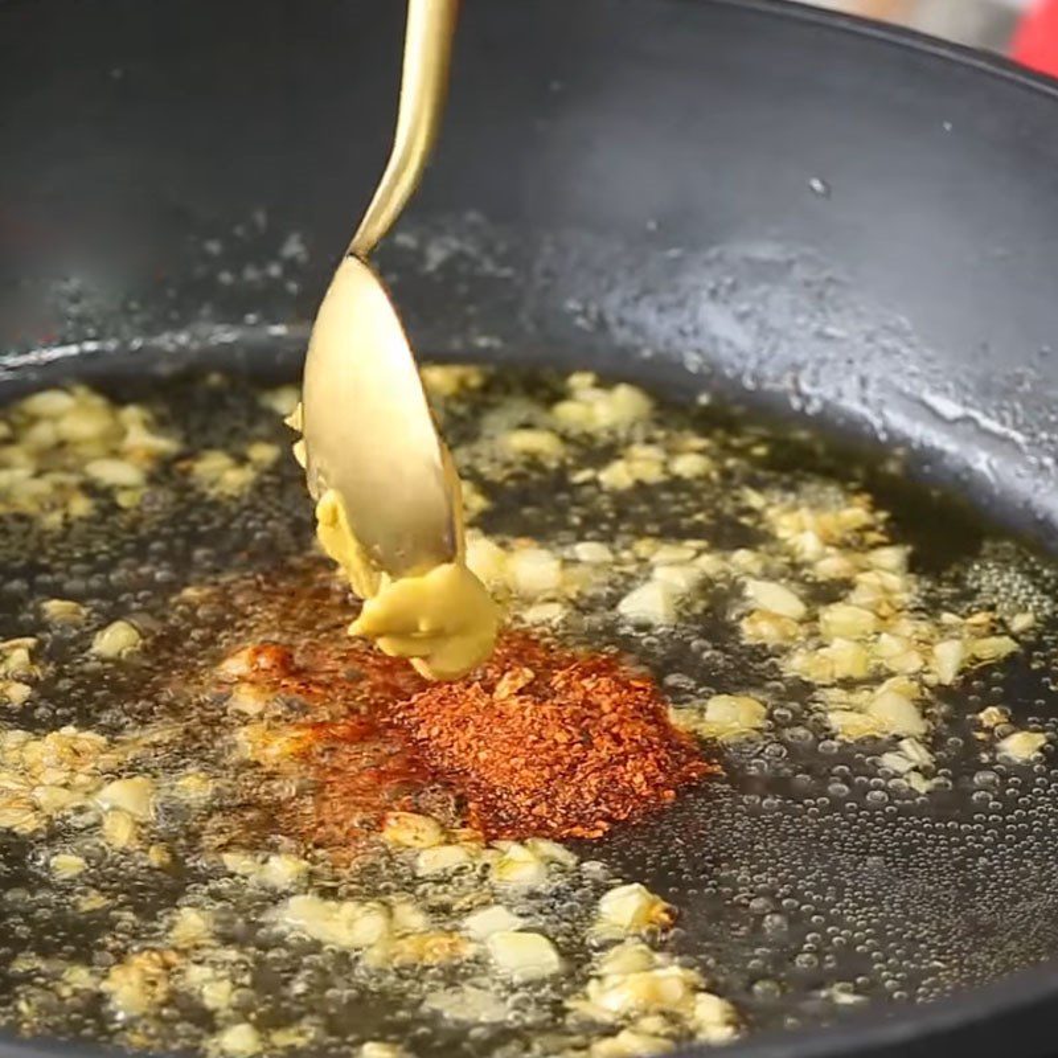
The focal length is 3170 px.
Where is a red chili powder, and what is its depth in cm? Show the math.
Position in the image: (478, 739)
Edge pixels: (244, 676), (712, 767)
Size in pixels = √((712 − 244)² + (767 − 676)²) = 477 px
True size ≈ 7.0 cm
Depth = focal length × true size ÷ size in pixels = 3170 × 7.0 ÷ 477 = 46.5 cm
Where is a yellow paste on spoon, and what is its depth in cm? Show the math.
Position in the image: (414, 603)
Edge pixels: (316, 528), (486, 659)
Size in pixels = √((486 − 316)² + (659 − 528)²) = 215 px
True size ≈ 2.9 cm
Depth = focal length × true size ÷ size in pixels = 3170 × 2.9 ÷ 215 = 42.8 cm
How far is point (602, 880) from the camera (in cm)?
44.4
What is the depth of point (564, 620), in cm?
49.9
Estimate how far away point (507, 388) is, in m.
0.572
